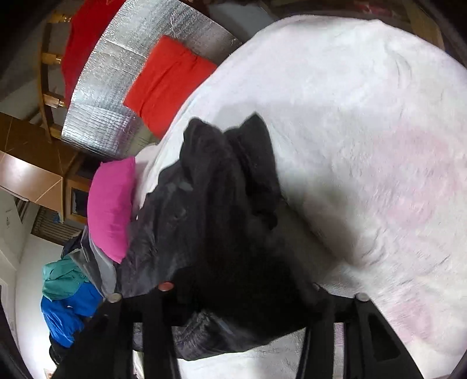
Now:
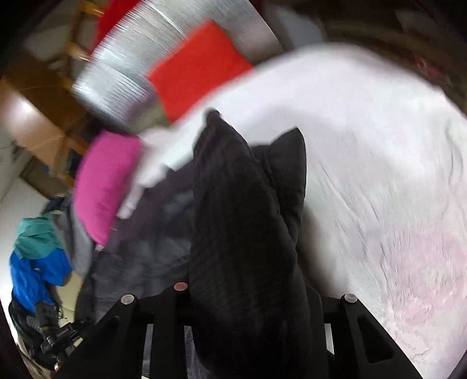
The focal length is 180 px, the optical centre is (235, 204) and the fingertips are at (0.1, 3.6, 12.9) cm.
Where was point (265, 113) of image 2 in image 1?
[230, 103]
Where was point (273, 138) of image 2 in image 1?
[240, 122]
